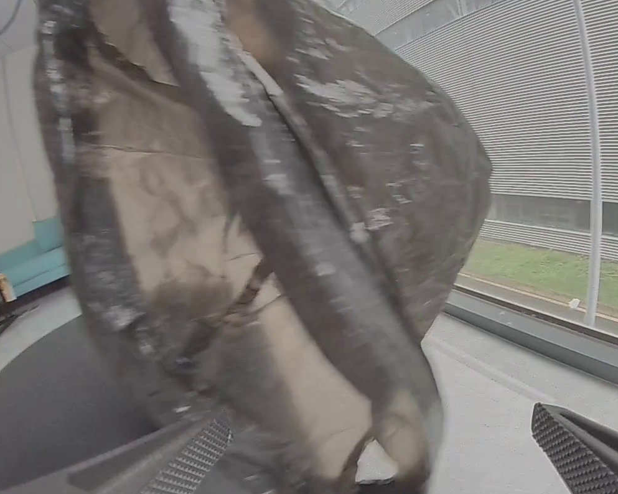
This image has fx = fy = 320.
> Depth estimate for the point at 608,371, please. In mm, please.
About 447 mm from the camera.
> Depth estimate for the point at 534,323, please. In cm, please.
62.5 cm or so.
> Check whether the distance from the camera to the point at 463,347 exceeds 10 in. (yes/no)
yes
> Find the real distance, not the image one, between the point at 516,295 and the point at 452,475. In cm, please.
Roughly 49.0 cm.
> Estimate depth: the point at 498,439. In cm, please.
About 45.0 cm.
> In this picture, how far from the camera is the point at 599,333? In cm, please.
50.1 cm.
